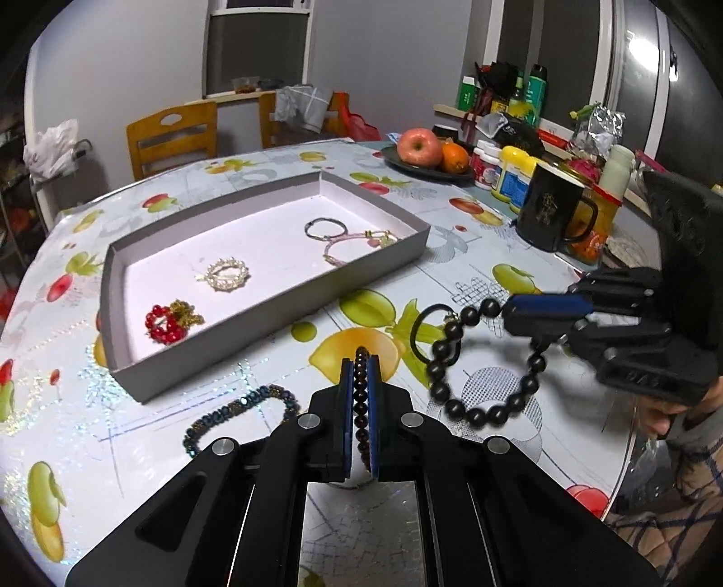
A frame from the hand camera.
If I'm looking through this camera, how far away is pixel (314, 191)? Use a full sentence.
The camera is separated from pixel (314, 191) by 366 mm.

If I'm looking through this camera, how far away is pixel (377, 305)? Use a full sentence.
The camera is separated from pixel (377, 305) by 229 mm.

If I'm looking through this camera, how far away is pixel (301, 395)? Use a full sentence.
The camera is separated from pixel (301, 395) by 163 mm.

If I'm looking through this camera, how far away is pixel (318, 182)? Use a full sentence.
The camera is separated from pixel (318, 182) by 363 mm.

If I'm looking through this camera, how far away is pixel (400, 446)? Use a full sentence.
The camera is separated from pixel (400, 446) by 72 mm.

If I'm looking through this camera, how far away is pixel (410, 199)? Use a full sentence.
The camera is separated from pixel (410, 199) by 408 mm.

